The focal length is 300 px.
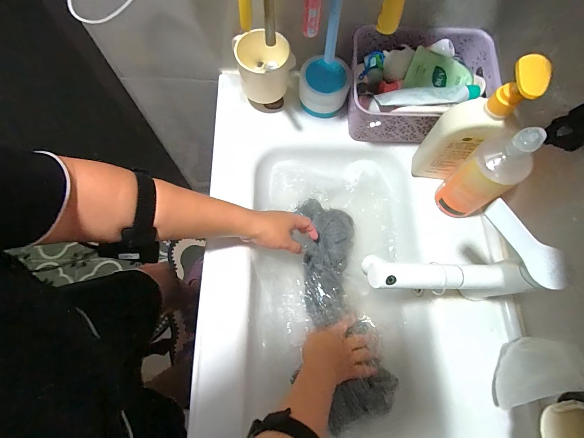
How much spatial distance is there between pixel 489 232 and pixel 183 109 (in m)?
0.687

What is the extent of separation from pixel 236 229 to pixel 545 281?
34.8 cm

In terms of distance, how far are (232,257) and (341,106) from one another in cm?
32.6

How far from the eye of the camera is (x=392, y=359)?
1.653 feet

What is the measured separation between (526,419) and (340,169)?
467 millimetres

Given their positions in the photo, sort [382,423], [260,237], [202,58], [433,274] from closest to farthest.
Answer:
1. [433,274]
2. [260,237]
3. [382,423]
4. [202,58]

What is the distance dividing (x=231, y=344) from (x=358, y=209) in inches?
13.27

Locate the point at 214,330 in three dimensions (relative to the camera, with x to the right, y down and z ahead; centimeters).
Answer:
(-11.3, 16.2, 43.0)

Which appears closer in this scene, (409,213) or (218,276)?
(218,276)

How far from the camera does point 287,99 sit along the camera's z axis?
552mm

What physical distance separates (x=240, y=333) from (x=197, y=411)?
0.357 feet

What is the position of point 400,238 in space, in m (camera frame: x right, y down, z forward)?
(0.206, 0.038, 0.560)

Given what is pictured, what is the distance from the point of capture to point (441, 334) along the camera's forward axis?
483 millimetres

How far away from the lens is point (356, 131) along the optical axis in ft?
1.712

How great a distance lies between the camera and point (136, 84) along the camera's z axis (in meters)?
0.627

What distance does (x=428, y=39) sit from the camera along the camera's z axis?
500 mm

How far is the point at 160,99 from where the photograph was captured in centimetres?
67.0

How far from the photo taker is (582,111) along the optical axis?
34.2 cm

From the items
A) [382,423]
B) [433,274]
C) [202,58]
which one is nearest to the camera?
[433,274]

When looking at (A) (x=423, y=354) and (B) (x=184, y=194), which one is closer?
(B) (x=184, y=194)

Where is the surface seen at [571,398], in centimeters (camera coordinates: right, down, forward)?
(30.3, 19.5, 32.0)

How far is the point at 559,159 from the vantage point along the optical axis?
403 millimetres

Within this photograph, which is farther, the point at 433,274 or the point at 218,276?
the point at 218,276
